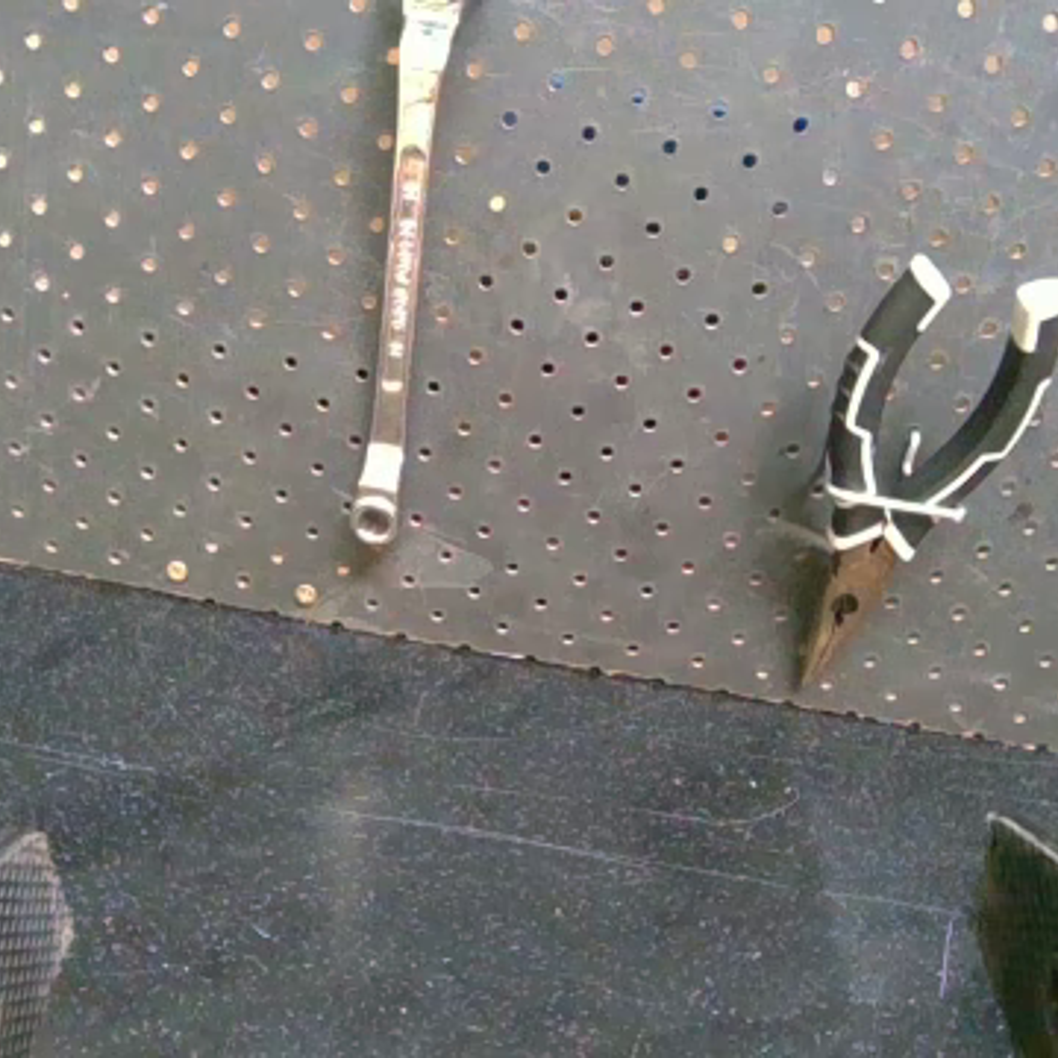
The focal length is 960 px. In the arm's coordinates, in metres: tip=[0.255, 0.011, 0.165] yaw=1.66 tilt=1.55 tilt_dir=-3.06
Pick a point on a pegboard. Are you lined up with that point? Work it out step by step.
Pegboard: at (19, 265)
Where the gripper would land if lowered straight down: below the image
Gap right in the image ≈ -0.181 m
Gap up in the image ≈ 0.258 m
Image right, in the arm's axes = (cos(yaw), sin(yaw)) = (cos(1.66), sin(1.66)) = (-0.089, 0.996)
Image up, in the arm's axes = (-sin(yaw), cos(yaw)) = (-0.996, -0.089)
Move = gap right · image right + gap up · image up = -0.181 · (-0.089, 0.996) + 0.258 · (-0.996, -0.089) = (-0.241, -0.203) m
Goal = tip + move = (0.255, 0.011) + (-0.241, -0.203) = (0.014, -0.192) m
Length of the move = √((-0.241)² + (-0.203)²) = 0.315 m
Lined up (within 0.02 m)? 0.315 ≥ 0.02, so no
